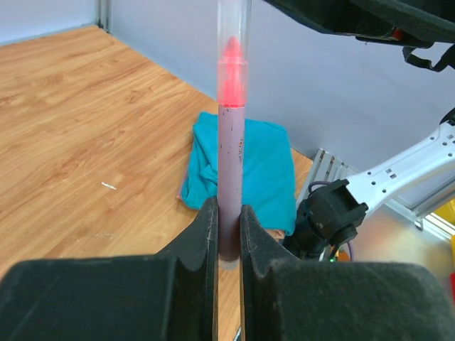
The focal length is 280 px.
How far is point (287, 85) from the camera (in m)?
0.69
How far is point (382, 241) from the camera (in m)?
0.60
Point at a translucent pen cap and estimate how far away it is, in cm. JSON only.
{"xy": [234, 12], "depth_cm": 9.5}
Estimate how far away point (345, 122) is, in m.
0.68
